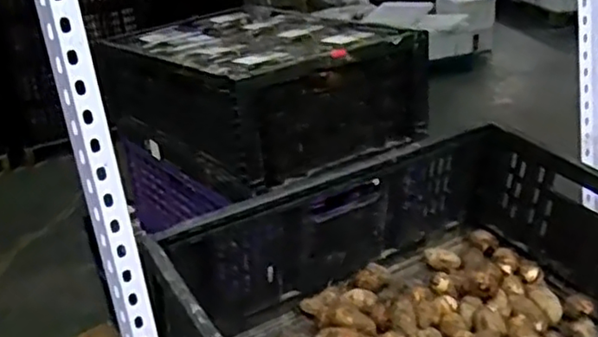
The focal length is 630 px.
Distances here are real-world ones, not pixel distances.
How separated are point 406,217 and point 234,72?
344mm

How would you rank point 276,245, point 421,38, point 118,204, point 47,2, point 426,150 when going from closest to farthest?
point 47,2 < point 118,204 < point 276,245 < point 426,150 < point 421,38

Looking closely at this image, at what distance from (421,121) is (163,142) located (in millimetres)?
490

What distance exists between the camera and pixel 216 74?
96.2cm

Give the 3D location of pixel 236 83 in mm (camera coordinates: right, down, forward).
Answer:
(-89, -122, 903)

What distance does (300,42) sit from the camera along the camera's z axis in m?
1.134

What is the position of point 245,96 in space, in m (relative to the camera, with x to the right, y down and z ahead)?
(-0.078, -0.105, 0.920)

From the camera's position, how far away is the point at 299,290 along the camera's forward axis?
2.987ft

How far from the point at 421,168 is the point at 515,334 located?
0.261m

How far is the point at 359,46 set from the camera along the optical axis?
40.65 inches

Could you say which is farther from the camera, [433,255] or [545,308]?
[433,255]

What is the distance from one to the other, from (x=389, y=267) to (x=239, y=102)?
0.352 m

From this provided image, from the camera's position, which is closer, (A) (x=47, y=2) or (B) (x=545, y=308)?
(A) (x=47, y=2)

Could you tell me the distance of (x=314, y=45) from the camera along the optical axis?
1100 mm

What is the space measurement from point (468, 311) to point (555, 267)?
0.540ft

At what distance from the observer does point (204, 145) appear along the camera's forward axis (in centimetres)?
105.5

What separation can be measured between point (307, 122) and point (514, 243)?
0.381 meters

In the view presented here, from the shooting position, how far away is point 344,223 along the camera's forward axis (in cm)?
89.6

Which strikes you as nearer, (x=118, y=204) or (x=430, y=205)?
(x=118, y=204)

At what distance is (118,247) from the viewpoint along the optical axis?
556 millimetres

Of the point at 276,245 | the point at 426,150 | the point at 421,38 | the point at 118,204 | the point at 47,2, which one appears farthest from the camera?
the point at 421,38

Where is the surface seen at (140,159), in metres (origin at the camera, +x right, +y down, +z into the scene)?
(-0.349, -0.019, 1.385)

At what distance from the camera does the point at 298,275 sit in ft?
2.927
